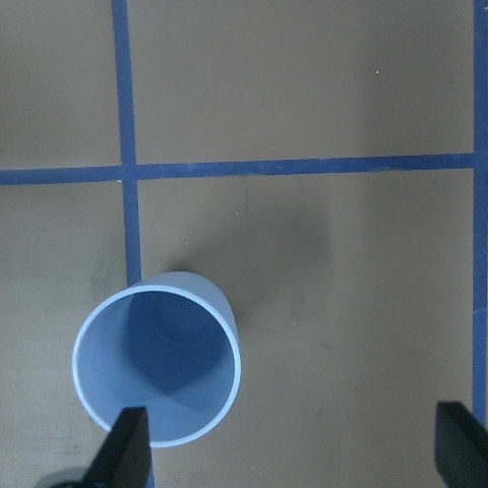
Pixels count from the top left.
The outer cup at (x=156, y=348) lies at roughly 0.306 meters from the camera.
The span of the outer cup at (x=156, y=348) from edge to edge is 0.079 meters.
